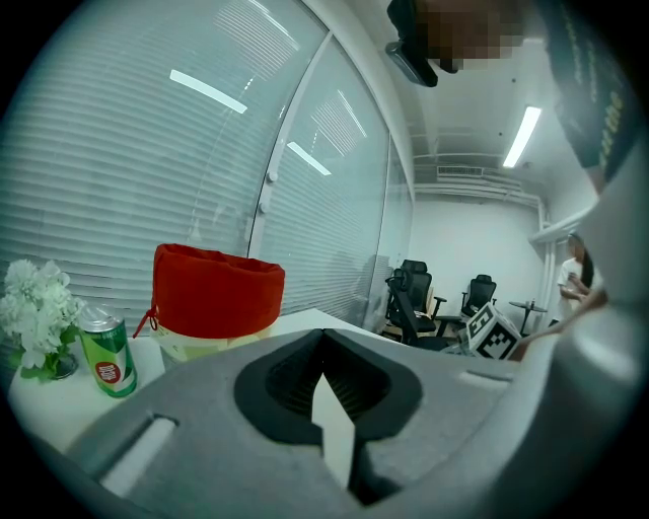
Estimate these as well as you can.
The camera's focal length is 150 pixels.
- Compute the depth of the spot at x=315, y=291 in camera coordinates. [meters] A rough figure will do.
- 0.67 metres or so.
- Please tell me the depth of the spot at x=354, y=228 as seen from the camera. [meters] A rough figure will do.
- Estimated at 0.88 metres.
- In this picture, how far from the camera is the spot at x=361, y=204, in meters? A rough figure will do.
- Looks like 0.91 metres.
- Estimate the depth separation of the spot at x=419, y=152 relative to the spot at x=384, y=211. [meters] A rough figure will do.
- The spot at x=419, y=152 sits 1.08 metres further back.
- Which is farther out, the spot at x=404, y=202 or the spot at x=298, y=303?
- the spot at x=404, y=202
